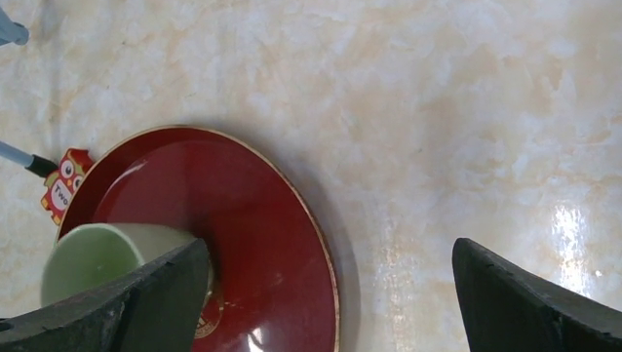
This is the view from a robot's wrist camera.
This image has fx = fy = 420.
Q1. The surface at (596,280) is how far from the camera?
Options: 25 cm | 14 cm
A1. 25 cm

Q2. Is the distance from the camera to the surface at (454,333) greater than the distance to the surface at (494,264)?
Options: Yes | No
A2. Yes

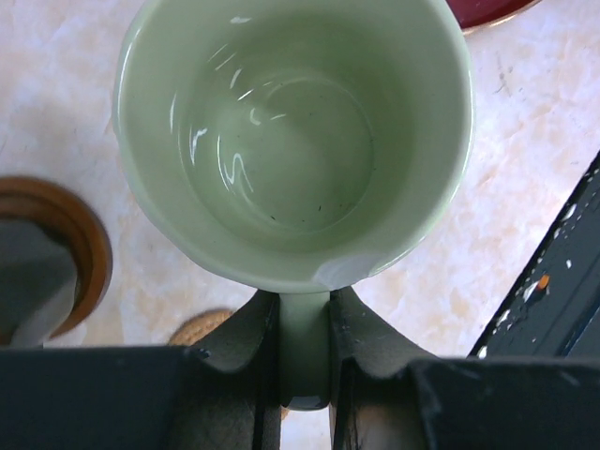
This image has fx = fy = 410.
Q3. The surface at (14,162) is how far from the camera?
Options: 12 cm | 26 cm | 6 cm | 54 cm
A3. 26 cm

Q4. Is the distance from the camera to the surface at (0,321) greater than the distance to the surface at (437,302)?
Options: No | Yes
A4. No

